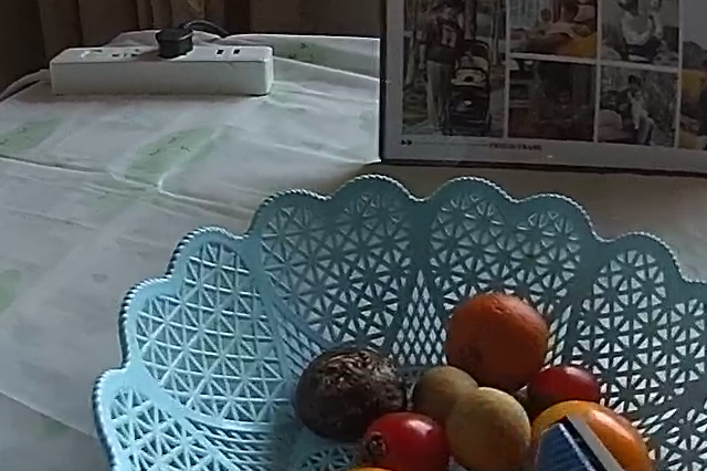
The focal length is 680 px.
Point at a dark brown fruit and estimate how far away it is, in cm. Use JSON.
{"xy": [349, 386], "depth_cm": 22.1}
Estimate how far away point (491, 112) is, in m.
0.409
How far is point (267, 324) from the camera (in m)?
0.256
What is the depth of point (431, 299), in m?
0.274
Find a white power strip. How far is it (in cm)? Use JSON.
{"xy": [122, 66], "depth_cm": 53.5}
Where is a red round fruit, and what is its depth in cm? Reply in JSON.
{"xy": [410, 446], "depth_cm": 19.7}
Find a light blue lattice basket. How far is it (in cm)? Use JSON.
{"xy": [208, 446], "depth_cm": 20.9}
